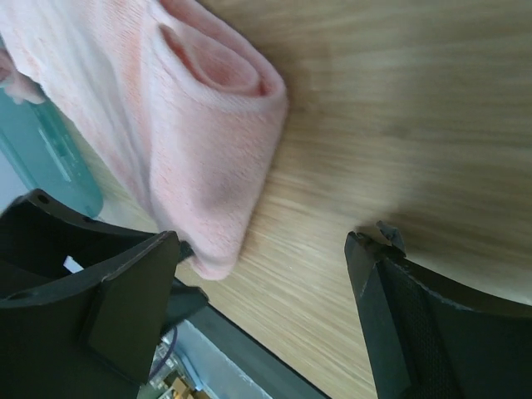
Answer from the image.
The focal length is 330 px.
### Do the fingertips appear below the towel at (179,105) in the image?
Yes.

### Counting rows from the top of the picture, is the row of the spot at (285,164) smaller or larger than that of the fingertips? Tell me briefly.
The row number is smaller for the spot at (285,164).

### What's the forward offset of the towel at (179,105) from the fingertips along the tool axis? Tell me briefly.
About 2.7 cm along the axis.

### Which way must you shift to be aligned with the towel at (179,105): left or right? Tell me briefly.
Left.

